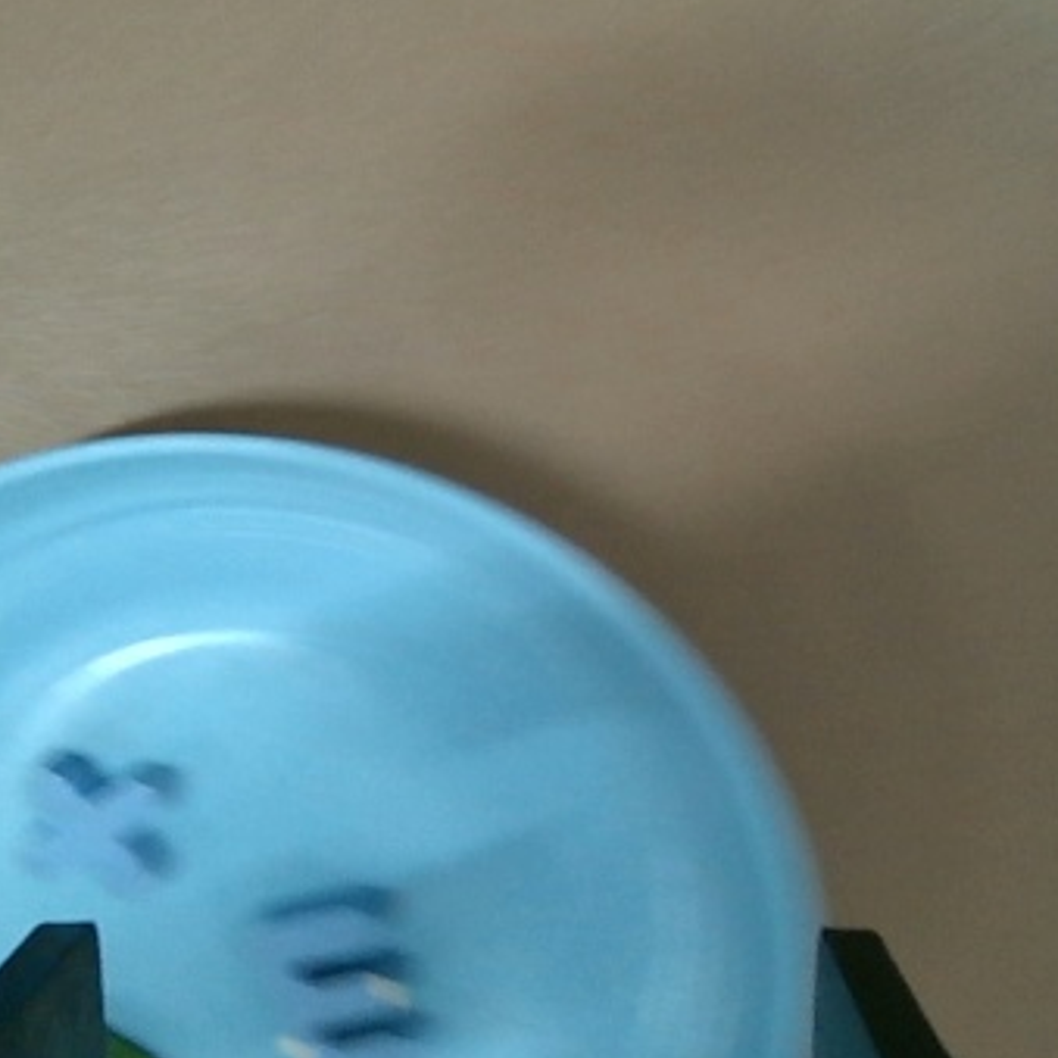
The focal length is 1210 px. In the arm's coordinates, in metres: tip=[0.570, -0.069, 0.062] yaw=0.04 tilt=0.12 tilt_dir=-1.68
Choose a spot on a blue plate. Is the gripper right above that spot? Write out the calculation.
Blue plate: pixel (432, 850)
Going straight down, the gripper lands at: (484, 806)
Gap right in the image ~ -0.010 m
Gap up in the image ~ -0.009 m
Image right, in the arm's axes = (cos(yaw), sin(yaw)) = (cos(0.04), sin(0.04)) = (0.999, 0.040)
Image up, in the arm's axes = (-sin(yaw), cos(yaw)) = (-0.040, 0.999)
Move = gap right * image right + gap up * image up = -0.010 * (0.999, 0.040) + (-0.009) * (-0.040, 0.999) = (-0.010, -0.009) m
Goal = tip + move = (0.570, -0.069) + (-0.010, -0.009) = (0.560, -0.078) m
Length of the move = sqrt((-0.010)**2 + (-0.009)**2) = 0.013 m
Lined up (within 0.02 m)? 0.013 < 0.02, so yes
